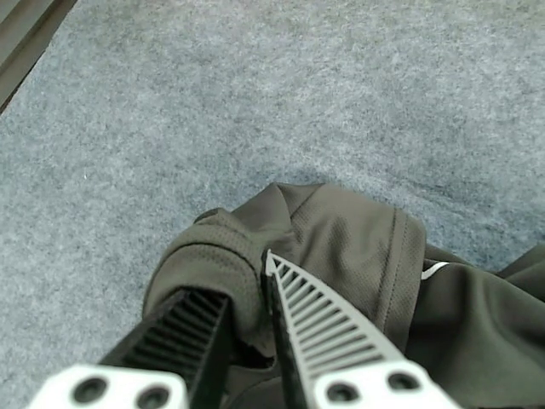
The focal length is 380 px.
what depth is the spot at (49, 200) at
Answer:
approx. 30.1cm
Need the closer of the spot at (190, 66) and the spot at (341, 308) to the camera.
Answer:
the spot at (341, 308)
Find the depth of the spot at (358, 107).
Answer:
approx. 25.7cm
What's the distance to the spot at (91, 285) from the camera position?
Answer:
approx. 26.9cm
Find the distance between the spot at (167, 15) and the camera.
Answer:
approx. 33.0cm
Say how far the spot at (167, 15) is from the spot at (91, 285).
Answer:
approx. 22.8cm
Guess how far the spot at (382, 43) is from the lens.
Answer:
approx. 26.7cm
